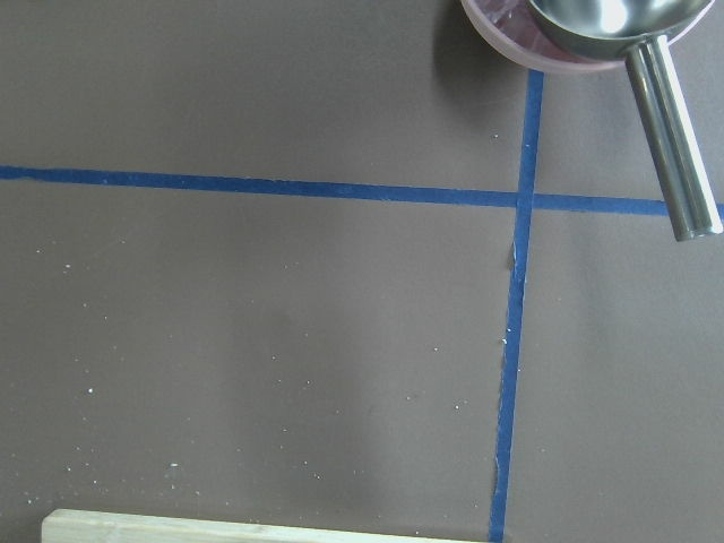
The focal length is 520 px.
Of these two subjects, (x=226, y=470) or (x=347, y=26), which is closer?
(x=347, y=26)

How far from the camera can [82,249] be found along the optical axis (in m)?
0.369

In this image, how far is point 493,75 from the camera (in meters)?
0.345

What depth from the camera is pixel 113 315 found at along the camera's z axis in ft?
1.219

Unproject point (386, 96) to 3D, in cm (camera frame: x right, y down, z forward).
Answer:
(1.5, -11.6, 34.9)

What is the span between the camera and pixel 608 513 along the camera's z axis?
0.361 m

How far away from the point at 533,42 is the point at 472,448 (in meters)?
0.260

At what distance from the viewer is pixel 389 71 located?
0.348 meters

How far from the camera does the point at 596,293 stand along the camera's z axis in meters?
0.351

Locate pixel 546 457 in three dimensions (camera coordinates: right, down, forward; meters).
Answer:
(0.127, 0.130, 0.361)

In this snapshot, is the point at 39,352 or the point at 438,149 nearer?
the point at 438,149

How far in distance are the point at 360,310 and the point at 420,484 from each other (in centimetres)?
13.0

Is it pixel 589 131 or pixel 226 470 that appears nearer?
pixel 589 131

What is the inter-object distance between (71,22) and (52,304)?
0.648ft

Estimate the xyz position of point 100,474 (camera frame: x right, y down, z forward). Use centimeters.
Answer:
(-19.2, 14.9, 38.1)

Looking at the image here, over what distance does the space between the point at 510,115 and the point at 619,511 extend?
0.922 ft

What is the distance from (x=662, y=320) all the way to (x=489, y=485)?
16.3cm

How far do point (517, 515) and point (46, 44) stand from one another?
1.517 ft

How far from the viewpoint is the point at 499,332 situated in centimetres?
35.6

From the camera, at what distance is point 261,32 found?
0.351m

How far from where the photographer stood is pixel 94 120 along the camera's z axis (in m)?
0.362
